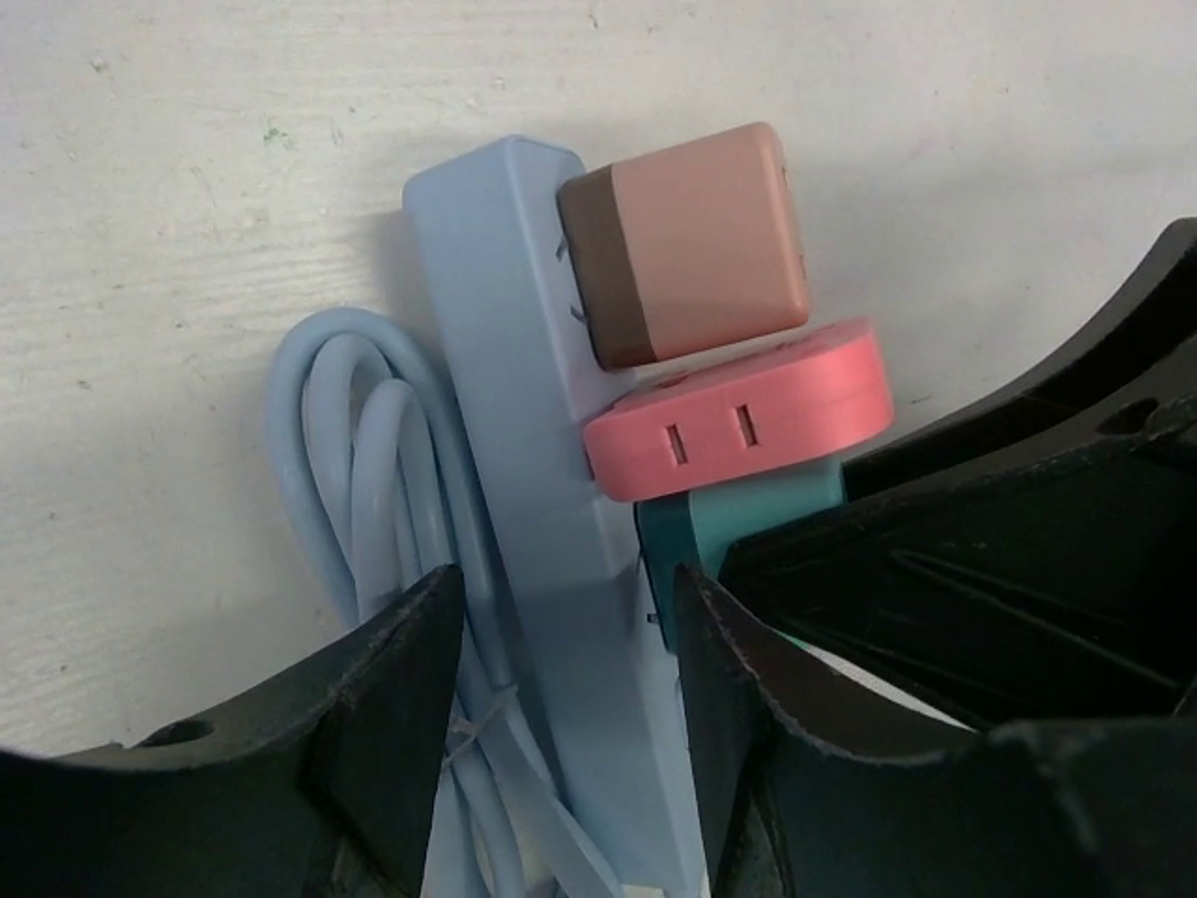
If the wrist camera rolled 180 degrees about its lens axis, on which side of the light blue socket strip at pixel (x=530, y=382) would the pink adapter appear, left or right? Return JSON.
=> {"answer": "left"}
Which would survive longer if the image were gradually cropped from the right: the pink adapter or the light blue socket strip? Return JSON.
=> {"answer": "the light blue socket strip"}
